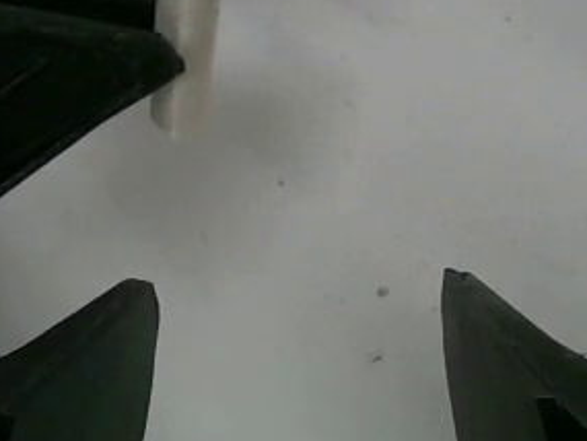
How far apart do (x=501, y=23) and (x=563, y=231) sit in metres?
0.078

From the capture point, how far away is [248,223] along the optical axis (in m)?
0.374

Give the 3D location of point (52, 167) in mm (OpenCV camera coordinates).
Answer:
(-141, -31, 481)

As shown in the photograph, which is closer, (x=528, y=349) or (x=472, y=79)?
(x=528, y=349)

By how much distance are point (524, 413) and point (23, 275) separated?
45.6 cm

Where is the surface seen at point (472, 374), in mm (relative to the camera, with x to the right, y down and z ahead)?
(26, 23, 120)

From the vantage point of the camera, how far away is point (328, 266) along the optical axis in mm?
344

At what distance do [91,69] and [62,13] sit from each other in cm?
2.9

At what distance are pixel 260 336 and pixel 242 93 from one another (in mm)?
111

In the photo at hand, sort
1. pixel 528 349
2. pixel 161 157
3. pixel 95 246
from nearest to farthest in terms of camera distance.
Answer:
pixel 528 349 → pixel 161 157 → pixel 95 246

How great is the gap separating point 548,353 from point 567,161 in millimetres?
185

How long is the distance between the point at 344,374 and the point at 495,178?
0.105 metres

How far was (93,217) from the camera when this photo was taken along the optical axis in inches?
17.88

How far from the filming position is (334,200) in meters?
0.341

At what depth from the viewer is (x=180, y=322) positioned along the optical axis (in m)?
0.407

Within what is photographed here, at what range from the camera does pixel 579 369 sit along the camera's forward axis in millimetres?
96

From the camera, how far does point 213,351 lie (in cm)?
39.1

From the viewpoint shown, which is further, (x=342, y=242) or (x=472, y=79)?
(x=342, y=242)

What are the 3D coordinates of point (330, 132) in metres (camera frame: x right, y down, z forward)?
(0.016, -0.037, 0.342)

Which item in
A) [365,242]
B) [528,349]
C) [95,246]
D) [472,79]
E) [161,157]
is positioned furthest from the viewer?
[95,246]

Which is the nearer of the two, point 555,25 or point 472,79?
point 555,25

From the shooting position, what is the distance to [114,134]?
0.441 metres

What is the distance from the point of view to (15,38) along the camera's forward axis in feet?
0.716
